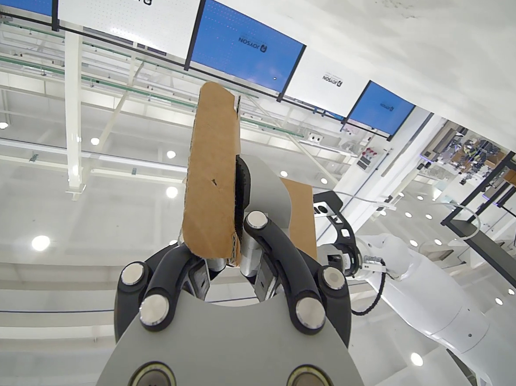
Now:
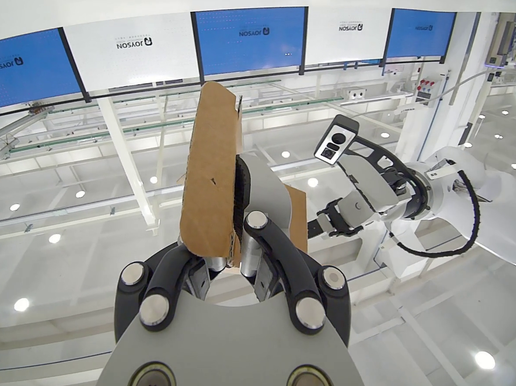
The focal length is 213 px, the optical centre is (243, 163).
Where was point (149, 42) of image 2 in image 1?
[148, 2]
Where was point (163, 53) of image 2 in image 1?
[157, 19]
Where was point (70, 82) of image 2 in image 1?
[43, 1]
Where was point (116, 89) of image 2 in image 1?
[92, 31]
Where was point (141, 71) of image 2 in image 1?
[127, 25]
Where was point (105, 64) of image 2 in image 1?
[90, 1]
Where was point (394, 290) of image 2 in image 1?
hidden
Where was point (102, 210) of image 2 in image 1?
[22, 152]
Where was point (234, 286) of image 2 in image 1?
hidden
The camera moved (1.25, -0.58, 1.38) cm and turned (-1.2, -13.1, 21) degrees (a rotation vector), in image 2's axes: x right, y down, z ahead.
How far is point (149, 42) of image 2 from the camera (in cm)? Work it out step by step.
Same point in image 1: (148, 2)
Lens distortion: small
Corrected for the turn = (148, 2) rotated by (1.2, 13.1, -21) degrees = (154, 44)
Disparity in x = 154 − 149 = 5 px, too small to triangulate
Depth ≈ 207.5 cm
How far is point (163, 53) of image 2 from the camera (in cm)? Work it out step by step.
Same point in image 1: (157, 19)
Lens distortion: small
Corrected for the turn = (157, 19) rotated by (1.2, 13.1, -21) degrees = (166, 54)
Disparity in x = 166 − 163 = 3 px, too small to triangulate
Depth ≈ 215.3 cm
